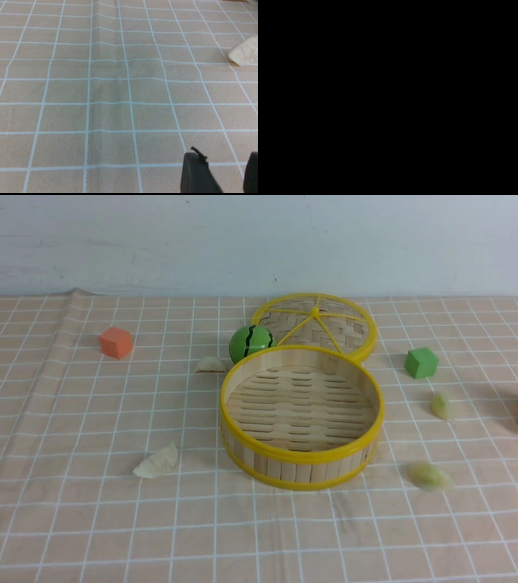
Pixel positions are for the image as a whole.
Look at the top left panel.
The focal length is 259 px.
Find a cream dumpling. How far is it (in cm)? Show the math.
Location: (247, 51)
Opposite edges: (243, 42), (254, 61)
Size in pixels = √((254 − 243)² + (61 − 42)²) = 22 px
Real size ≈ 3.2 cm
Distance = focal length × real size / size in pixels = 259 × 3.2 / 22 = 37.7 cm
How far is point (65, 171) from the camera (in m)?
0.23
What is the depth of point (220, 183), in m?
0.23
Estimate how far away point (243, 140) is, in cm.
26.7
